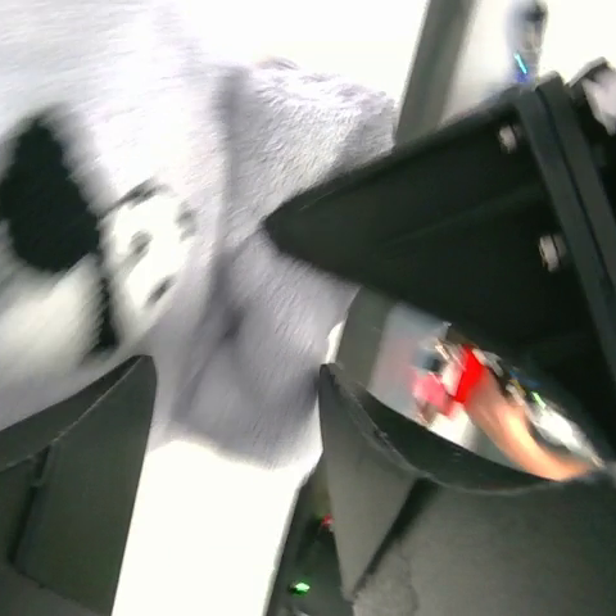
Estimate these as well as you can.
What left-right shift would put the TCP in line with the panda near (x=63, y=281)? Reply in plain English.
To line the gripper up with the panda near (x=63, y=281), it needs to move 3.9 centimeters to the left.
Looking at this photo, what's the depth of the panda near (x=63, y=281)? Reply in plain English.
The photo places the panda near (x=63, y=281) at a depth of 11.8 centimeters.
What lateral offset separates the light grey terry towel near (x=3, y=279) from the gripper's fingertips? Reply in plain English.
Compared with the fingertips, the light grey terry towel near (x=3, y=279) sits off to the side by 4.7 centimeters to the left.
